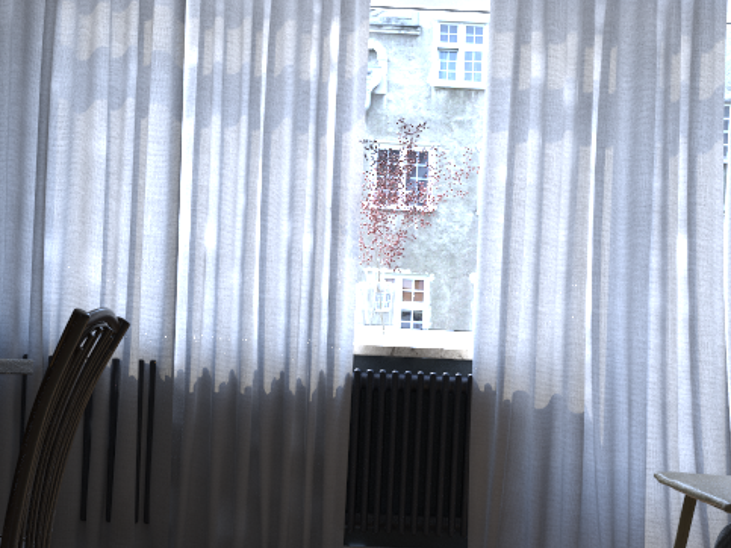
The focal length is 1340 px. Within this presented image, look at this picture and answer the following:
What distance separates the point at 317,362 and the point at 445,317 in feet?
2.17

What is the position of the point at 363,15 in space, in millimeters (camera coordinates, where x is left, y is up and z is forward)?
(2, 922, 4962)

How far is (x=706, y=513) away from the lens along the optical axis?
15.3 ft

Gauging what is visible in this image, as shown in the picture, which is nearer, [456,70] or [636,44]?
[636,44]

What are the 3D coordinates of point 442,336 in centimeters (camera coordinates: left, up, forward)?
(-30, -24, 521)

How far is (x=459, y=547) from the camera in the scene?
16.3 feet

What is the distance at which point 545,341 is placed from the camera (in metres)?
4.79

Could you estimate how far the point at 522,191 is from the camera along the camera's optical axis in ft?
15.9

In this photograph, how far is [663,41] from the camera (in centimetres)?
488

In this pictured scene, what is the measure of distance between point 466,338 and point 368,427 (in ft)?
1.98

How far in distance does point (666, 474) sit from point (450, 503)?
2128mm

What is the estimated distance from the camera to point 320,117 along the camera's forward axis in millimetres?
4872

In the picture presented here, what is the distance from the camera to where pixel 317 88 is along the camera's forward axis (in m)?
4.92

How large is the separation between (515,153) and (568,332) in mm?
665

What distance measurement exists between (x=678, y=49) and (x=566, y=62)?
40 centimetres

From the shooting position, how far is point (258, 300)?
193 inches

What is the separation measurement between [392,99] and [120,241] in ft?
3.92

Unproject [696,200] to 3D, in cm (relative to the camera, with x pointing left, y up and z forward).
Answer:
(-118, 26, 479)

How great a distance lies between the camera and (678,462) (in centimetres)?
471
